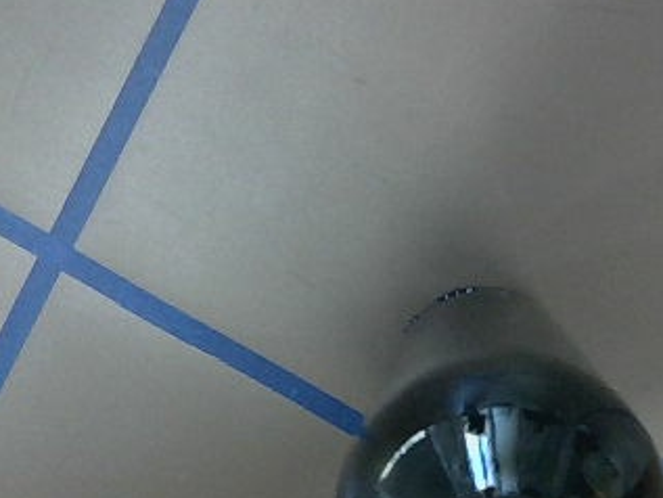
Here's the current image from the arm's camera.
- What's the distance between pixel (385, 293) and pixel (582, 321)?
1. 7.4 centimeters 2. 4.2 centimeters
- 1
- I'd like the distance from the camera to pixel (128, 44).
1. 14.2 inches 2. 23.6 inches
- 1
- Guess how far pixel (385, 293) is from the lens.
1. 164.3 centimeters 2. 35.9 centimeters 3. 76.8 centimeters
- 2
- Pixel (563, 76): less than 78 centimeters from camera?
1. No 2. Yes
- 2
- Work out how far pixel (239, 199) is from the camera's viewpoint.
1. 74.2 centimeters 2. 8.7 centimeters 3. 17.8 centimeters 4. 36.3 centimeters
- 4
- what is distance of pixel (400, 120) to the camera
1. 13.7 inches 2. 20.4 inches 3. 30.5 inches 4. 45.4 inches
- 1
